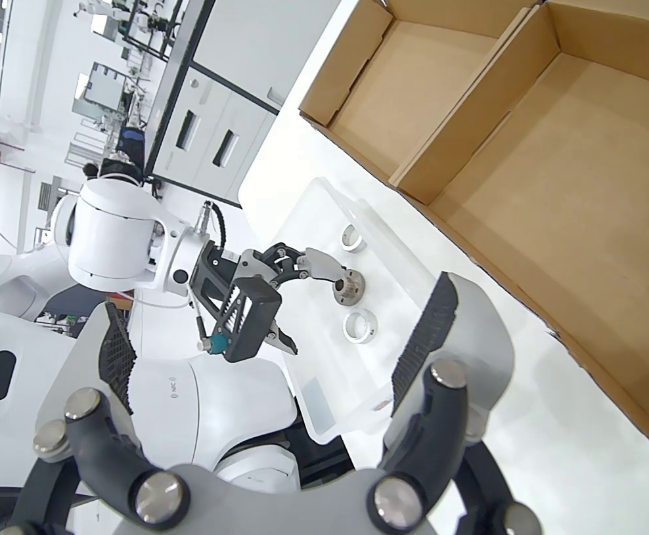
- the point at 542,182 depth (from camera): 33.0cm
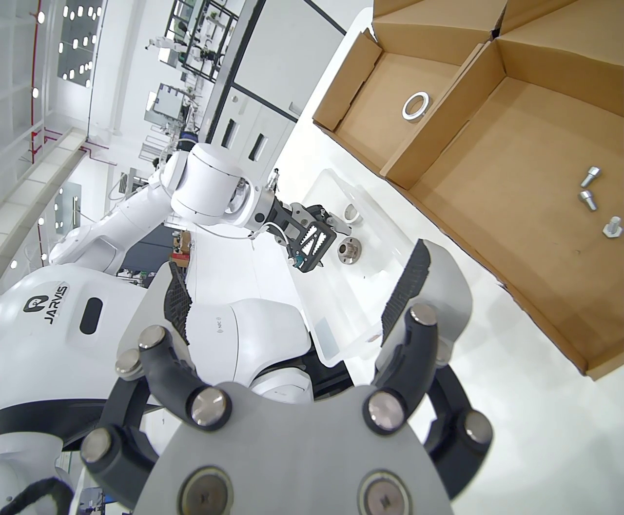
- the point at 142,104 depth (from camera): 483.7cm
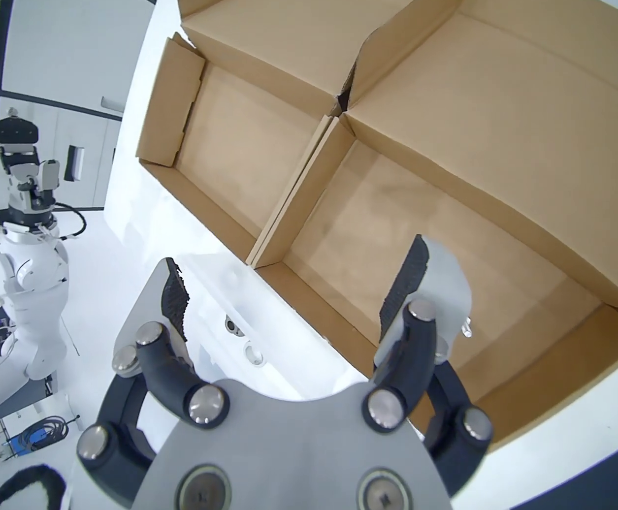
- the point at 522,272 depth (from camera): 23.6cm
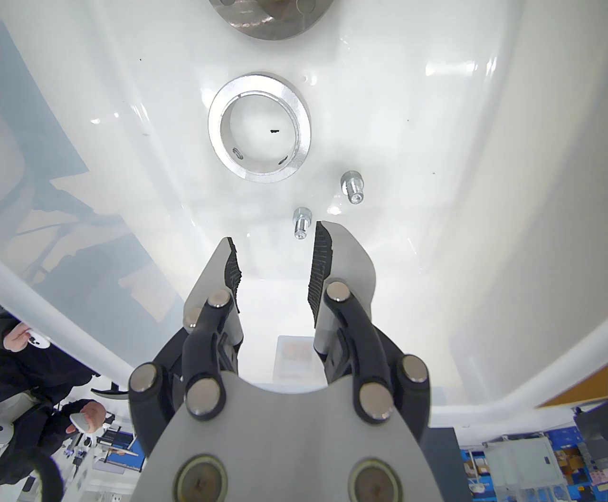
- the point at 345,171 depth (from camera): 12.7cm
